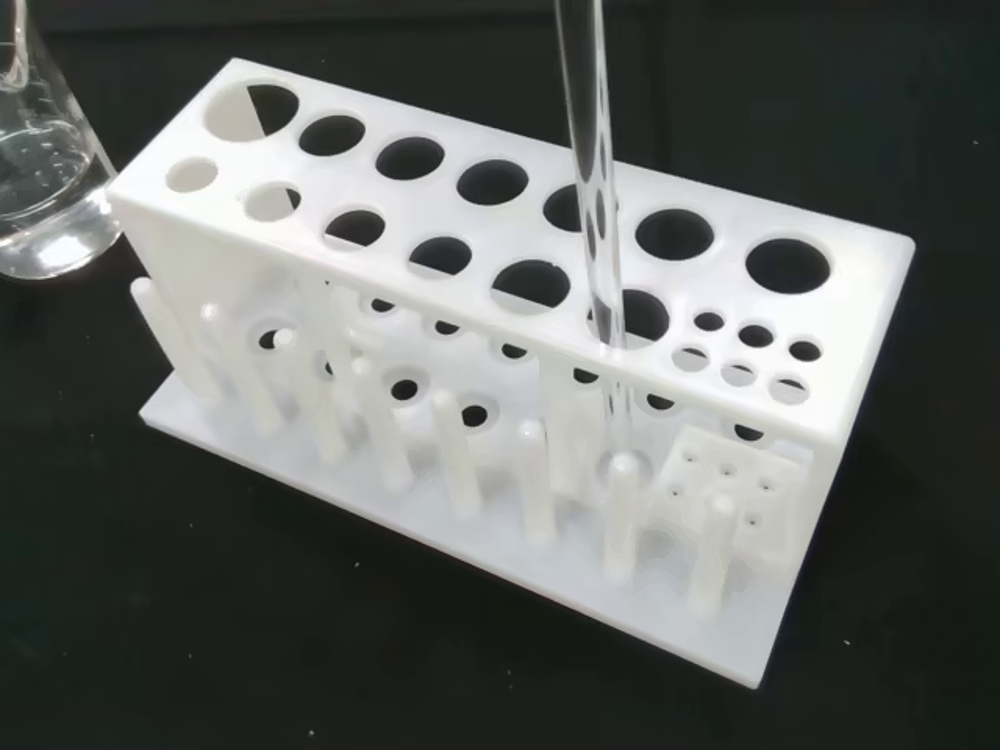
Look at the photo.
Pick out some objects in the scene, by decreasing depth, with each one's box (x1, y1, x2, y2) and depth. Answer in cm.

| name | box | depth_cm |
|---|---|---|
| clear glass beaker | [0, 0, 120, 280] | 38.0 |
| white test tube rack | [109, 61, 914, 686] | 36.7 |

